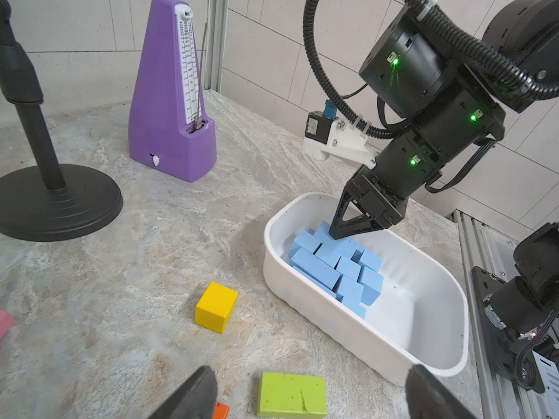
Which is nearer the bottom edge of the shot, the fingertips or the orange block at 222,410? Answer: the orange block at 222,410
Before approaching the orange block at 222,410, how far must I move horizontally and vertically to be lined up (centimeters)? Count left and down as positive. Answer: [7.0, 12.0]
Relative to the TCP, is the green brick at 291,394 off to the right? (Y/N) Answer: N
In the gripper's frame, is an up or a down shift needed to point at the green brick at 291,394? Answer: down
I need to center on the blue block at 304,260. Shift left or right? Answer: left
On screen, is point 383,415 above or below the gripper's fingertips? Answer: below
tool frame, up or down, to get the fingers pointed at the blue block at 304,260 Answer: down
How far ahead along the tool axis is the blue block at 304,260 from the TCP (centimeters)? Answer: 19.5
